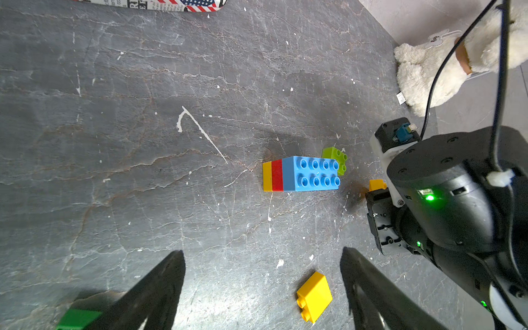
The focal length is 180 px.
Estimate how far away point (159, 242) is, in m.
0.158
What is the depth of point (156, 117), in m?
0.170
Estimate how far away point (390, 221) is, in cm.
22.8
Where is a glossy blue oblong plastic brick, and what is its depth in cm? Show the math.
Position in the image: (308, 173)
Edge pixels: (310, 157), (311, 190)
Apparent span = √((311 − 310)² + (190 − 157)²) = 33 px
True span ≈ 3.1 cm
Depth = focal length × true span / apparent span = 180 × 3.1 / 33 = 16.9 cm
